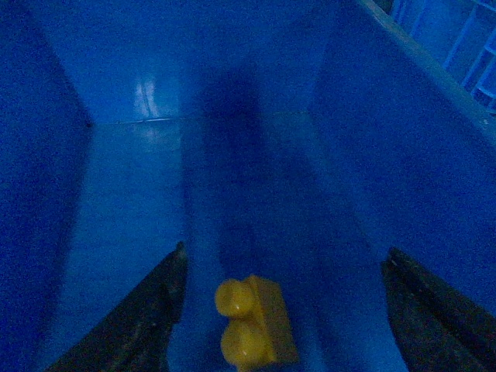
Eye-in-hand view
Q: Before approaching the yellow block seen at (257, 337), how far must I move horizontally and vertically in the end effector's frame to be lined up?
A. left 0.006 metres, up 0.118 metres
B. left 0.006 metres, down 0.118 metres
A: B
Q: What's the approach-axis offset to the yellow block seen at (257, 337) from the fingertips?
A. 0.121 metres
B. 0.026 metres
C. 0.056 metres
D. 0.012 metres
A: C
